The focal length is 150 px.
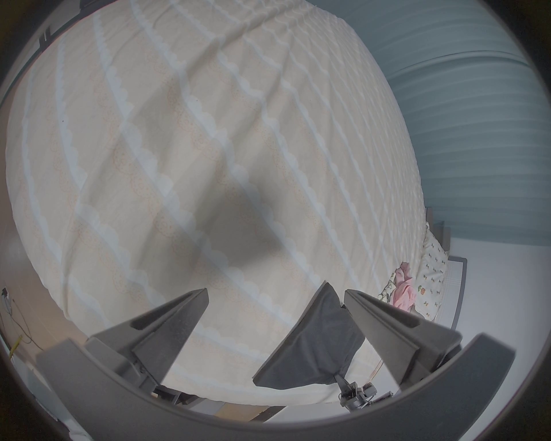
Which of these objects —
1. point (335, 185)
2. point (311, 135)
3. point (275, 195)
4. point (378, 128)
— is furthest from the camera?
point (378, 128)

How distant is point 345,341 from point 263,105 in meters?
0.510

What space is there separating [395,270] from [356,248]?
38.8 cm

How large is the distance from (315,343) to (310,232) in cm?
21.8

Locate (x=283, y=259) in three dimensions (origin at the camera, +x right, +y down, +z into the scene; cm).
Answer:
(1.3, 5.2, 19.9)

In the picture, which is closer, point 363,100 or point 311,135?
point 311,135

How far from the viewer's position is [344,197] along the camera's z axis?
263 millimetres

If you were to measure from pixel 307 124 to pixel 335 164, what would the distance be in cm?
8.5

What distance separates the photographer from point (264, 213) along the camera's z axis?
180 mm

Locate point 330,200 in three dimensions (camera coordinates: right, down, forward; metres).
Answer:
(0.094, -0.034, 0.241)

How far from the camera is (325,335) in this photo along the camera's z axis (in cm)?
24.0

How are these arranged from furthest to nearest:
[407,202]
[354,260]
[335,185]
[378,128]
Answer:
[407,202]
[378,128]
[354,260]
[335,185]

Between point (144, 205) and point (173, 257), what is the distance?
0.059 metres

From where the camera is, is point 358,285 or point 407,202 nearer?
point 358,285

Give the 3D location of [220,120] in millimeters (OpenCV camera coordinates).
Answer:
(-62, -114, 145)

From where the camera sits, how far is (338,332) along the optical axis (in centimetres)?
26.7

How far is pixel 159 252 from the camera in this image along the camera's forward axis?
0.122 meters

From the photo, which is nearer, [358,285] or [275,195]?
[275,195]

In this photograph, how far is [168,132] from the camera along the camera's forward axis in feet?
0.391

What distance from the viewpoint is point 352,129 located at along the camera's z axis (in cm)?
27.7

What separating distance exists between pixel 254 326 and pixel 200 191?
0.611ft

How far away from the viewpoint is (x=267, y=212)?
183 millimetres

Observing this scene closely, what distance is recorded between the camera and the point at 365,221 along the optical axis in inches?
12.10
